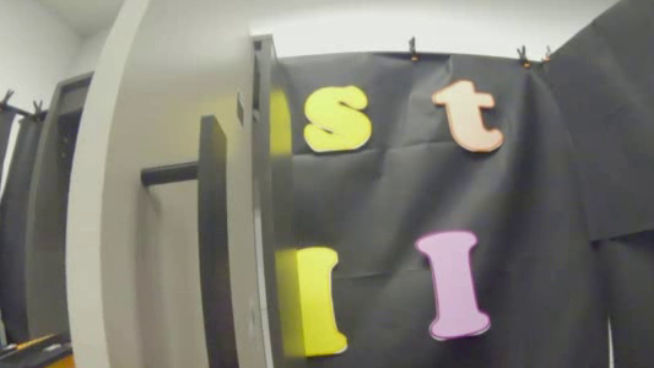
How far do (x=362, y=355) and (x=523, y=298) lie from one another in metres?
0.419

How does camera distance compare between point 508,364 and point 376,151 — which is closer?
point 508,364

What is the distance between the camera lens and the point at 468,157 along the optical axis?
99.7 centimetres

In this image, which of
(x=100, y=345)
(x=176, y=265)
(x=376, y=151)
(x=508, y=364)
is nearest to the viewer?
(x=100, y=345)

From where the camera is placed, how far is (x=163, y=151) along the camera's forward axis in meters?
0.177

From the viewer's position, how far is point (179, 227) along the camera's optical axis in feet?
0.622

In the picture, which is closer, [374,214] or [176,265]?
[176,265]

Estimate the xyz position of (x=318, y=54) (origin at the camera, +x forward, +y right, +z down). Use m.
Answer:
(1.211, -0.033, -0.480)

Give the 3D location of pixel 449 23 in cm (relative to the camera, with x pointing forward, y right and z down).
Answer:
(125.1, 40.1, -67.4)

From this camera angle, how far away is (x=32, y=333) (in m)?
0.383

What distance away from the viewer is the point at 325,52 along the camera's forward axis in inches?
49.42

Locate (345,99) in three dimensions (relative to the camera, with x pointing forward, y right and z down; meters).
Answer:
(1.114, 0.048, -0.278)

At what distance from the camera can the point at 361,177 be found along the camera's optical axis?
1015 millimetres

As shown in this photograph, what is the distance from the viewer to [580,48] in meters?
0.869

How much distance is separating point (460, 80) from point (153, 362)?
1.178 metres

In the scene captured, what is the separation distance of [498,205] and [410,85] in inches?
19.62

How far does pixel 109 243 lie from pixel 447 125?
1.031 m

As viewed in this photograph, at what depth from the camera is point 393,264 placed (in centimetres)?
90.9

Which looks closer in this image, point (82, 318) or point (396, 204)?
point (82, 318)

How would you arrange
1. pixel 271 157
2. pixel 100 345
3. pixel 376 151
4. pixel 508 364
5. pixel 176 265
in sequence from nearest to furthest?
1. pixel 100 345
2. pixel 176 265
3. pixel 271 157
4. pixel 508 364
5. pixel 376 151

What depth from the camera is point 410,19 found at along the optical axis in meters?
1.279

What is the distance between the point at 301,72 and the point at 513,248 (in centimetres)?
82.6

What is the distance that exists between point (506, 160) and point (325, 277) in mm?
579
